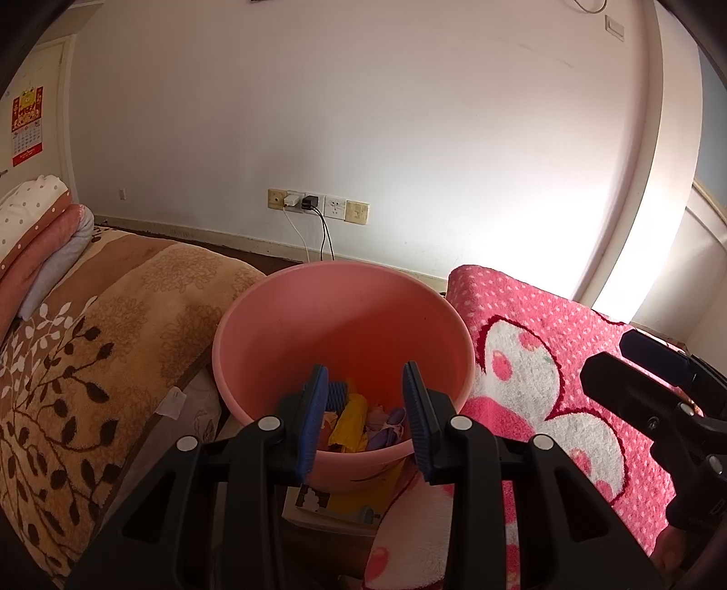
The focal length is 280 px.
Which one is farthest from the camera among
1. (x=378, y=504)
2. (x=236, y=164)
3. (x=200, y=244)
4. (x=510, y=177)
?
(x=200, y=244)

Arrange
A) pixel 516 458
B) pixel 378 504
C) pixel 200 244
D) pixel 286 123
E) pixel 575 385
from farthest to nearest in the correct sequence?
pixel 200 244
pixel 286 123
pixel 378 504
pixel 575 385
pixel 516 458

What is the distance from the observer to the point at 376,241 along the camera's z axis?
1095mm

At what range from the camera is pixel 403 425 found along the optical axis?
0.321m

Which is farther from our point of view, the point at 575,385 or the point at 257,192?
the point at 257,192

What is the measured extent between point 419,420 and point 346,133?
3.271 ft

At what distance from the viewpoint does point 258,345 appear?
280 mm

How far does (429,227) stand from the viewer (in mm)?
1001

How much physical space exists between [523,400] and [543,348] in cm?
8.7

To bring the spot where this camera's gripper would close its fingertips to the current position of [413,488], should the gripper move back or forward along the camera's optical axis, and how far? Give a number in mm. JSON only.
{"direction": "forward", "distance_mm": 51}

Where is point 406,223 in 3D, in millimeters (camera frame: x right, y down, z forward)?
(158, -284, 1015)

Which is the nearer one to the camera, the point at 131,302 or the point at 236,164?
the point at 131,302

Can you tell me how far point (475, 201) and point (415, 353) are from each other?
0.788 m

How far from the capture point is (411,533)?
13.7 centimetres

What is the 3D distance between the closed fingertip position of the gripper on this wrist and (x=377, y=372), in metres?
0.233

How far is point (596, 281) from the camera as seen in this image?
84.7cm

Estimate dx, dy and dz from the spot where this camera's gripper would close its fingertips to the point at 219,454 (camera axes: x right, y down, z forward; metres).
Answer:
(-0.044, 0.013, -0.063)

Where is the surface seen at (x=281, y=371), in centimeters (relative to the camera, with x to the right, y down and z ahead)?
(-10.2, 8.8, 32.2)

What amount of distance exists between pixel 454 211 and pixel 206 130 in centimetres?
112.2

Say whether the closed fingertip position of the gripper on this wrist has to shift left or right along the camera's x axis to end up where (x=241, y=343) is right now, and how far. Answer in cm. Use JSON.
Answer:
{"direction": "left", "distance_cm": 11.8}

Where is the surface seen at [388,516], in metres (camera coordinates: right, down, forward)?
(0.020, 0.179, 0.178)

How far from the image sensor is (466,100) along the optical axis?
2.257 ft

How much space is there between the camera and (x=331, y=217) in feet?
3.533

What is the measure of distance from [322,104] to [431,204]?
0.537 m

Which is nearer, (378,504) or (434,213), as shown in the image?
(378,504)

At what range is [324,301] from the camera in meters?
0.324

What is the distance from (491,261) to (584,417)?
0.898 metres
